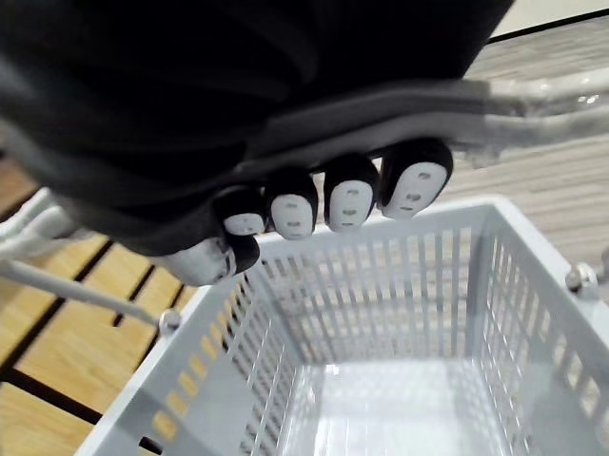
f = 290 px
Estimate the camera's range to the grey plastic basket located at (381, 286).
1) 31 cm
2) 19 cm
1)
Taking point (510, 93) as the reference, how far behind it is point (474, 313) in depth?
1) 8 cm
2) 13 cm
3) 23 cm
3)
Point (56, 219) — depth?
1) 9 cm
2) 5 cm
1)
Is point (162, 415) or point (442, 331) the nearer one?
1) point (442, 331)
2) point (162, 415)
2)
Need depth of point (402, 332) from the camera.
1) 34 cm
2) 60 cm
1)
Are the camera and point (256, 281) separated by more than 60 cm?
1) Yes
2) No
2)
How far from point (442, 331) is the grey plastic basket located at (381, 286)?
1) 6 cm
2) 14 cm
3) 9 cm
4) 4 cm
3)
